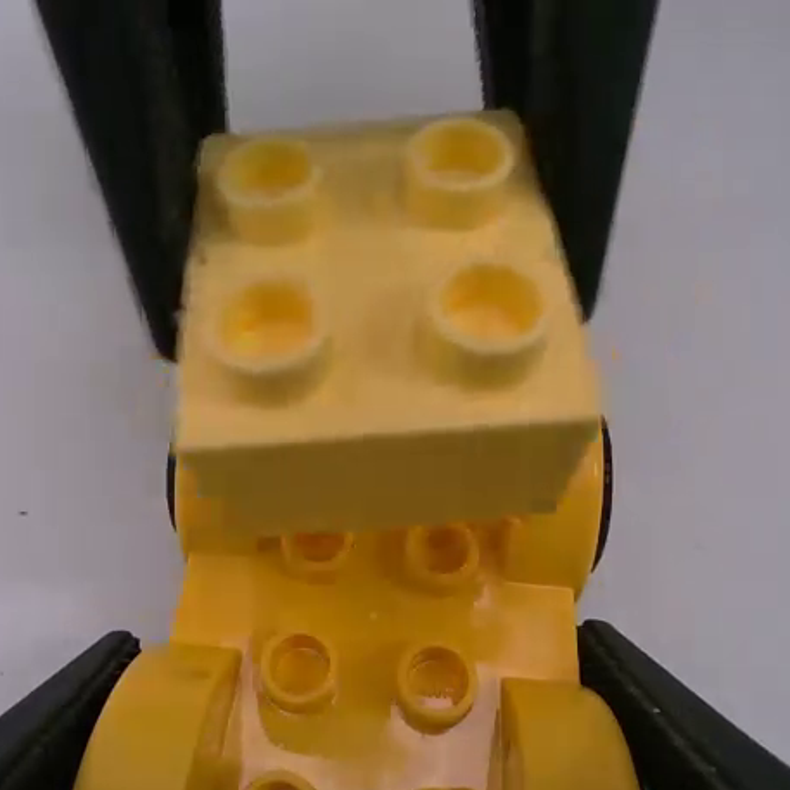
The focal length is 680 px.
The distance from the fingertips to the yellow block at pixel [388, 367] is 57 millimeters.
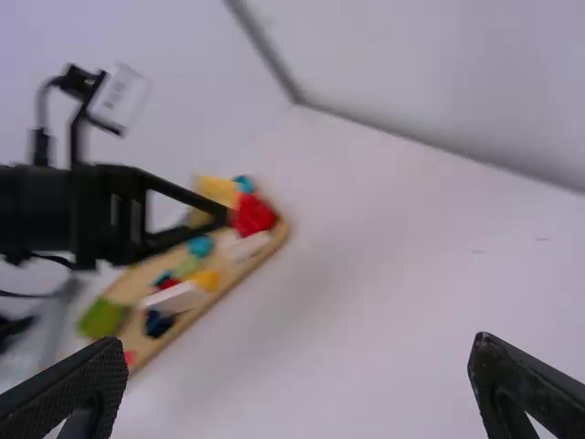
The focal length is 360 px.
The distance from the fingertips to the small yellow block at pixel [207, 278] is 421 millimeters.
